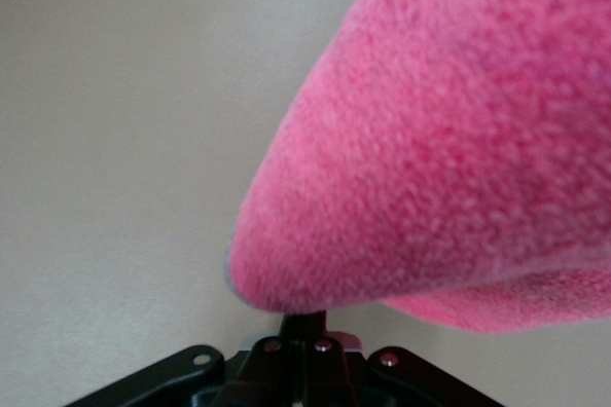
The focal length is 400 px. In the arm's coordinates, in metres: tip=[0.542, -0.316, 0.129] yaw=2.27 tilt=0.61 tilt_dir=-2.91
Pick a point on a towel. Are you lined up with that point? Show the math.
Towel: pixel (458, 173)
Going straight down, the gripper lands at: (307, 315)
Gap right in the image ≈ 0.003 m
Gap up in the image ≈ 0.016 m
Image right, in the arm's axes = (cos(yaw), sin(yaw)) = (cos(2.27), sin(2.27)) = (-0.644, 0.765)
Image up, in the arm's axes = (-sin(yaw), cos(yaw)) = (-0.765, -0.644)
Move = gap right * image right + gap up * image up = 0.003 * (-0.644, 0.765) + 0.016 * (-0.765, -0.644) = (-0.014, -0.008) m
Goal = tip + move = (0.542, -0.316) + (-0.014, -0.008) = (0.528, -0.324) m
Length of the move = sqrt((-0.014)^2 + (-0.008)^2) = 0.016 m
Lined up (within 0.02 m)? 0.016 < 0.02, so yes
